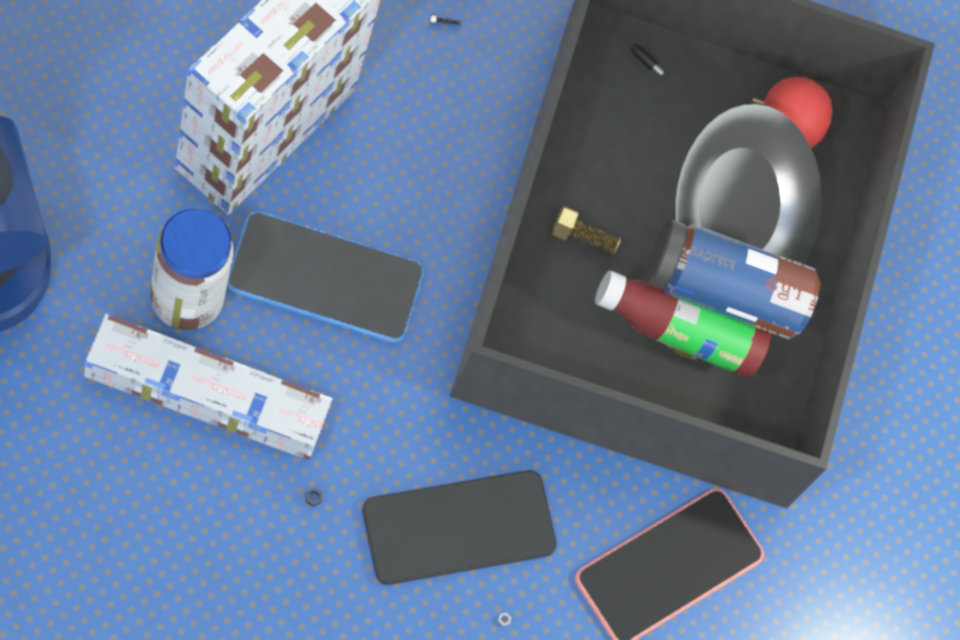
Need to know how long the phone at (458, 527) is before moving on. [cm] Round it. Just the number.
15

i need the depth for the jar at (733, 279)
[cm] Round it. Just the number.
218

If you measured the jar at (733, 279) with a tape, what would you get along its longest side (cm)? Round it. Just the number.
14

